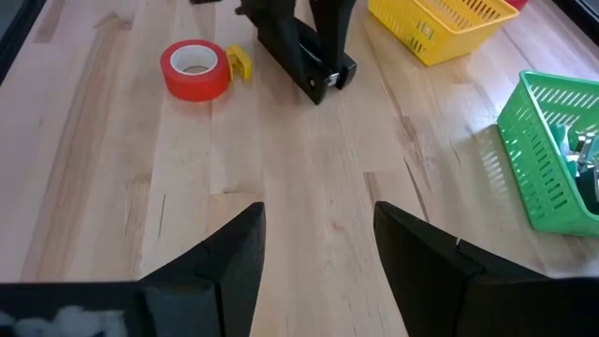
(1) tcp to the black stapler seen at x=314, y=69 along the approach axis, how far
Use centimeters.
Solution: 21.6 cm more.
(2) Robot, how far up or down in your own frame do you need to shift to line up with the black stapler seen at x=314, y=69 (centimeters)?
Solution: Should be 4.1 cm up.
